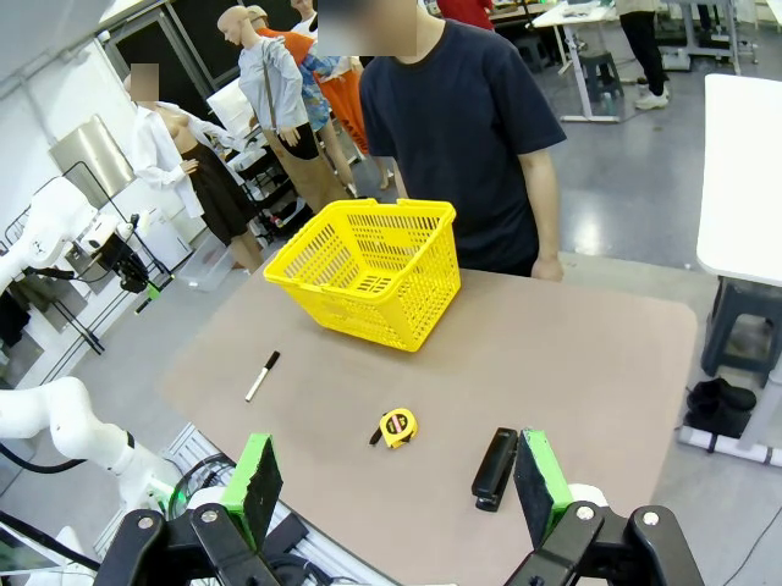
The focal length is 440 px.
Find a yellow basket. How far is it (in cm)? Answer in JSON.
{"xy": [370, 267], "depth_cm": 106.0}
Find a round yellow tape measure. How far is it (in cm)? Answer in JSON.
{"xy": [397, 427], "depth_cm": 70.4}
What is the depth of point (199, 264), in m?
3.585
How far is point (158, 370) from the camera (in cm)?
287.0
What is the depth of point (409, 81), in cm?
82.8
